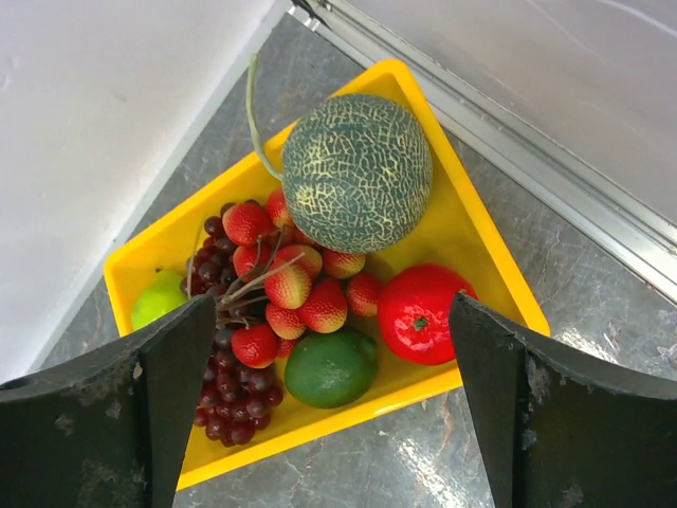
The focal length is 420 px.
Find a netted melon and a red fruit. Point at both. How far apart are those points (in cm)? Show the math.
Netted melon: at (357, 173), depth ≈ 26.5 cm
Red fruit: at (423, 313), depth ≈ 28.5 cm
Offset in the image plane ≈ 10.4 cm
Depth offset = 28.5 - 26.5 = 2.0 cm
Straight-line distance = sqrt(offset in the image plane^2 + depth offset^2) = sqrt(10.4^2 + 2.0^2) = 10.6 cm
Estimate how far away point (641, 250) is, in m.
0.297
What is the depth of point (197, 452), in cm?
42.3
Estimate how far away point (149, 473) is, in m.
0.097
